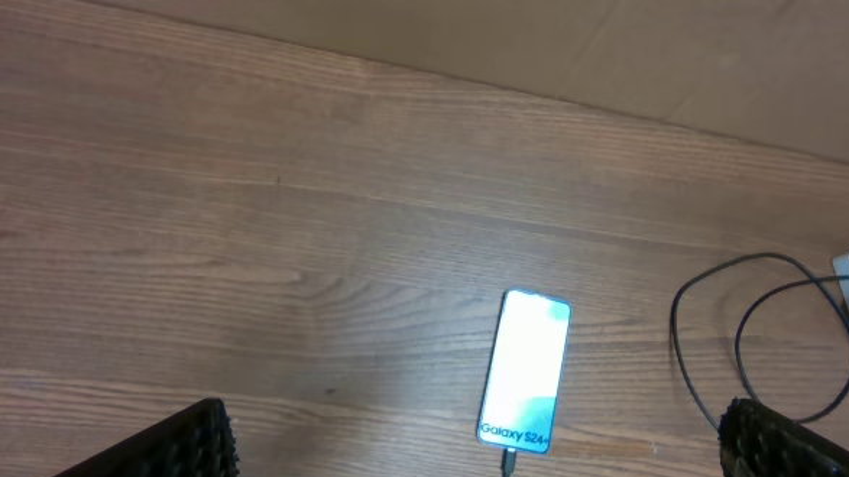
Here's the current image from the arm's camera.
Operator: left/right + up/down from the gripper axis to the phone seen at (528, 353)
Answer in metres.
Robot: It's 0.067 meters to the right and 0.230 meters down.
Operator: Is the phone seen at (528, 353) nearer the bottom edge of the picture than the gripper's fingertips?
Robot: No.
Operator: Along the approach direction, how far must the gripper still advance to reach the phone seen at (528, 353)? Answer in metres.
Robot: 0.328 meters from the fingertips.
